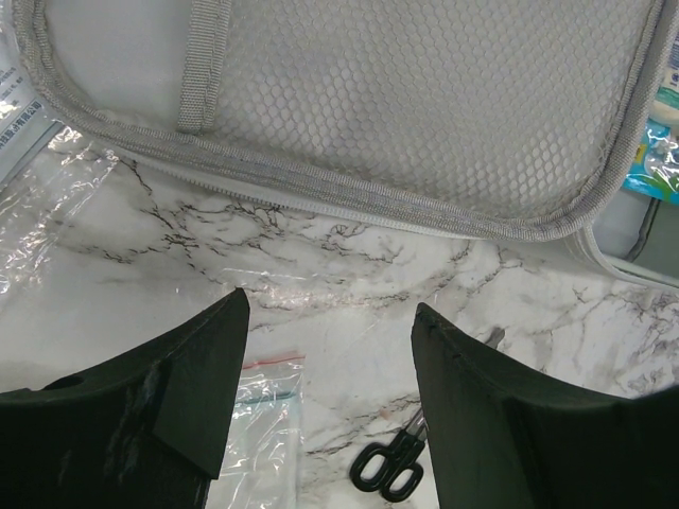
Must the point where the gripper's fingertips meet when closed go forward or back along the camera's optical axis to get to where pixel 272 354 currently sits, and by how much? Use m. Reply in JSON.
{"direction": "forward", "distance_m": 0.072}

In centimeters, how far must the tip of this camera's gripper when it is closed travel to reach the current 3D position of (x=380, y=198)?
4.6

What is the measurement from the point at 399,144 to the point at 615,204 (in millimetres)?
269

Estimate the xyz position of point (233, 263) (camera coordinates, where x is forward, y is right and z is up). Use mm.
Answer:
(199, -52, -2)

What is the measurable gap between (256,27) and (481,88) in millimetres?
79

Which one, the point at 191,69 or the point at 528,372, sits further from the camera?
the point at 191,69

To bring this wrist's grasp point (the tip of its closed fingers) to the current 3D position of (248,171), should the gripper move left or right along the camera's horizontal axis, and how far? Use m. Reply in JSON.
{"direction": "left", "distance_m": 0.027}

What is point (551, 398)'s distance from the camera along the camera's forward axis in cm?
6.5

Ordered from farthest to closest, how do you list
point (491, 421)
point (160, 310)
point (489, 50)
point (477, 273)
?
1. point (477, 273)
2. point (160, 310)
3. point (489, 50)
4. point (491, 421)

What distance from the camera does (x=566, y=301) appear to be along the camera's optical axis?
0.332 meters

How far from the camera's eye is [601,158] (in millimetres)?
155

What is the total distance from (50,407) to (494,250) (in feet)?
0.879

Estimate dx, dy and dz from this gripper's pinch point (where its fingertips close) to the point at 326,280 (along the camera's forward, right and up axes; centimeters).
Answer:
(7.5, -0.2, 0.7)

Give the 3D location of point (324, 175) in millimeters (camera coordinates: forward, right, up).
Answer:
(150, -7, 30)

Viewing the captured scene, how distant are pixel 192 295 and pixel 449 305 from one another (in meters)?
0.161

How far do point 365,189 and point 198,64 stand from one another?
6.9 centimetres

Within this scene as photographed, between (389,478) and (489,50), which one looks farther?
(389,478)

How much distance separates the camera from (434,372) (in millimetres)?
110

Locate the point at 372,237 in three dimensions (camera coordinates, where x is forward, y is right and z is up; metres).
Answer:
(0.231, 0.017, 0.012)

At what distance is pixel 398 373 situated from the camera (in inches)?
10.47

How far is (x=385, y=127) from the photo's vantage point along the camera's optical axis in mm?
145

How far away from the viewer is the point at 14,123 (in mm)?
143

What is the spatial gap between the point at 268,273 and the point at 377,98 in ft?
0.336

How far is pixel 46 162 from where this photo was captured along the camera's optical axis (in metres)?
0.155

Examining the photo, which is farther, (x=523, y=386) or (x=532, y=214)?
(x=532, y=214)

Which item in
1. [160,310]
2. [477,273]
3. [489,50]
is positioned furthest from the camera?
[477,273]

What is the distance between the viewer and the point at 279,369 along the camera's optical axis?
8.84 inches
